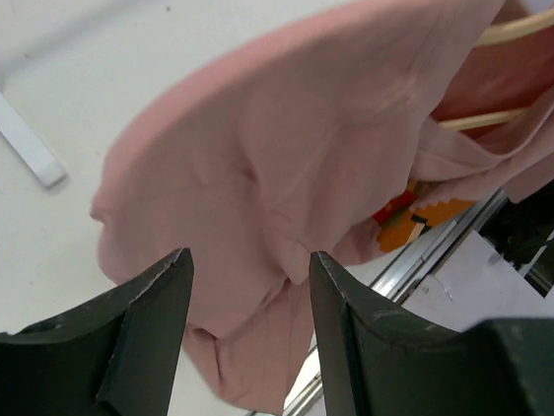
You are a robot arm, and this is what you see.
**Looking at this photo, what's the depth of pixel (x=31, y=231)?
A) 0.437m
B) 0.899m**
A)

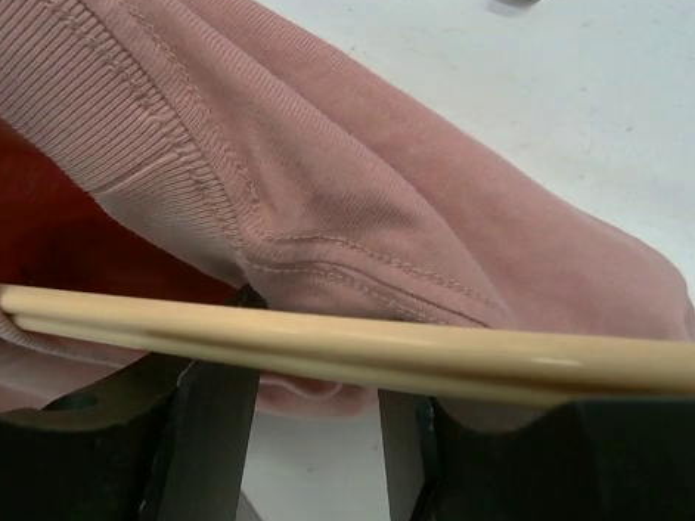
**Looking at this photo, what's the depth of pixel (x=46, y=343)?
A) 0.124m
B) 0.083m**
A)

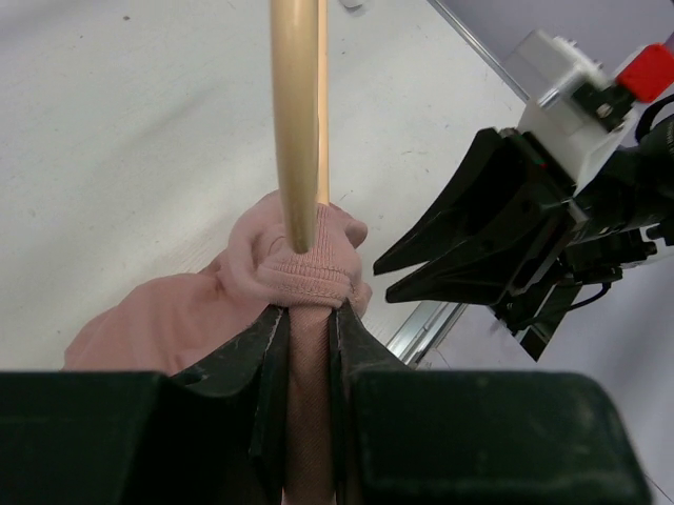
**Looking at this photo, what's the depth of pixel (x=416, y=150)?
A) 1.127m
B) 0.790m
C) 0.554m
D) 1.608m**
C)

